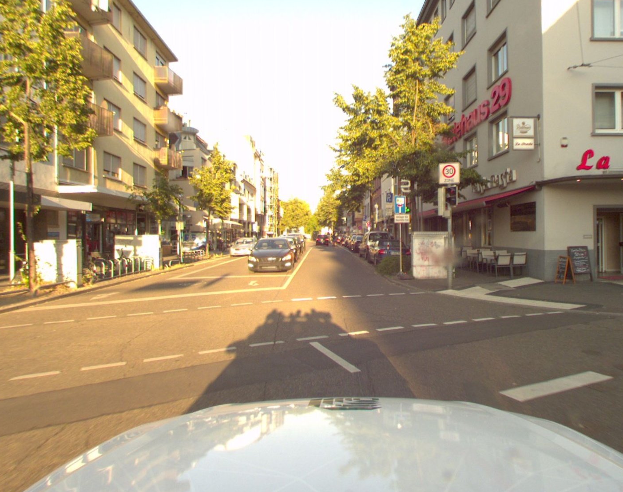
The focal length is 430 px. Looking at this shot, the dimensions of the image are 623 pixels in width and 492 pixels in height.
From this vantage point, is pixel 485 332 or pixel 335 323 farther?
pixel 335 323

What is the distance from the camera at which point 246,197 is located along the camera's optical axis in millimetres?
67275

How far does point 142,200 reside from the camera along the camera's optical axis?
26611 mm

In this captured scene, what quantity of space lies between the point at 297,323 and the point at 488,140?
1456 centimetres

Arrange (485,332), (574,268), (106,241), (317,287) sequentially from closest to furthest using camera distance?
(485,332)
(317,287)
(574,268)
(106,241)

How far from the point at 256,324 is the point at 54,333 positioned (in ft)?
10.8

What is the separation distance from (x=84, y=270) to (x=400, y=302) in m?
10.8

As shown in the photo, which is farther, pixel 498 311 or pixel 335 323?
pixel 498 311

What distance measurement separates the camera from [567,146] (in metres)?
13.4

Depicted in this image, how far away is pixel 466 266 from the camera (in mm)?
18625

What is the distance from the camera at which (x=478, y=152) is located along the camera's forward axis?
63.4 ft

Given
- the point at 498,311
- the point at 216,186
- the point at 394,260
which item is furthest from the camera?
the point at 216,186

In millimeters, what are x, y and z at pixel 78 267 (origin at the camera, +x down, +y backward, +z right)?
(652, -14254, -7366)

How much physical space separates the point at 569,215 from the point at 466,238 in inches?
337

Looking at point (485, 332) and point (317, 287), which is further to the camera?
point (317, 287)

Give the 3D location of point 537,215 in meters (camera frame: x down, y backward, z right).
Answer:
(-1.03, -13.97, 7.62)

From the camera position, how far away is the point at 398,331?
21.9 feet

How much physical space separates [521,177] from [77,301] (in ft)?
47.7

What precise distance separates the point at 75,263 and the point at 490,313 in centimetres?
1242

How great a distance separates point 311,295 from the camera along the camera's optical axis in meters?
10.8

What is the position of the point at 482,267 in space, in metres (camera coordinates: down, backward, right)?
(0.90, -17.53, 7.14)

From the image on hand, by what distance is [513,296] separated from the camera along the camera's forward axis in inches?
405

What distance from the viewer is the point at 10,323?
8.72 metres
